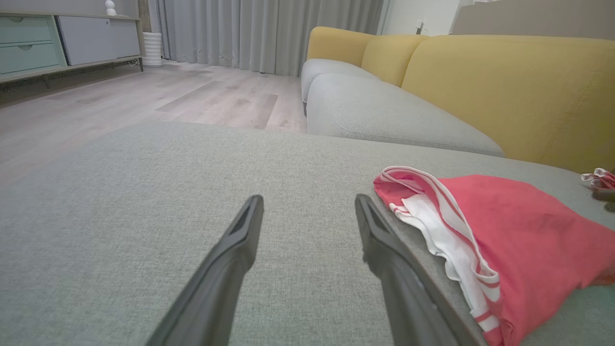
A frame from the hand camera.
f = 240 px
How far from the camera would you say the point at (x=498, y=97) is? Round it. Reply in plain English. -> That's 0.8 m.
The point at (x=132, y=71) — depth? Round it. Reply in plain English. -> Roughly 2.3 m from the viewpoint.
Could you figure out which of the point at (x=544, y=38) and the point at (x=70, y=61) is farther away? Reply in plain English. -> I think the point at (x=70, y=61).
